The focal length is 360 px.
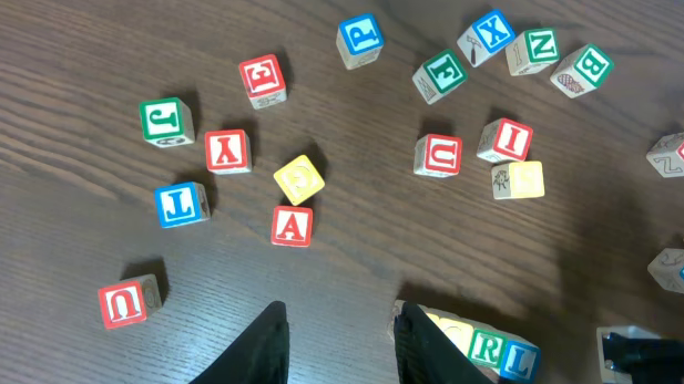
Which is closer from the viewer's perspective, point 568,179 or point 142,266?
point 142,266

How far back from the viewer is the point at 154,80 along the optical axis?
304 millimetres

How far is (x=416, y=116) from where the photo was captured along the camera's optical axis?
0.327 metres

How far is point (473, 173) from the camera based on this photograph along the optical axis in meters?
0.330

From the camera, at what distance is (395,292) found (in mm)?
316

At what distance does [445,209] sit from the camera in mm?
325

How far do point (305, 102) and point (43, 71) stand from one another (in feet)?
0.715

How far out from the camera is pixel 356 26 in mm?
293

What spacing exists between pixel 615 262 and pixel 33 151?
20.67 inches

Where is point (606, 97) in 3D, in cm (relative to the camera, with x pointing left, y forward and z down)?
(-25.7, 34.9, -9.2)

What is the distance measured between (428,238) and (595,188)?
17.2 centimetres

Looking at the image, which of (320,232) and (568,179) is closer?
(320,232)

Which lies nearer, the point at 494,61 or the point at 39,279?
the point at 39,279

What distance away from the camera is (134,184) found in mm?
298

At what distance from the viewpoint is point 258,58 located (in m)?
0.284

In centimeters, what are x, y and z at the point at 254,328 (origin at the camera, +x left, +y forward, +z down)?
(1.9, 7.7, 2.9)

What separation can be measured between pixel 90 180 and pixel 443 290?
1.035 feet

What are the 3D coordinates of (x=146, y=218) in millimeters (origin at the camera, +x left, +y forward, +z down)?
(163, 297, 22)

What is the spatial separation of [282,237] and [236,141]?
8.2 centimetres

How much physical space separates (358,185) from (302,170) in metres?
0.058

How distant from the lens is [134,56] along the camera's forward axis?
0.997 ft
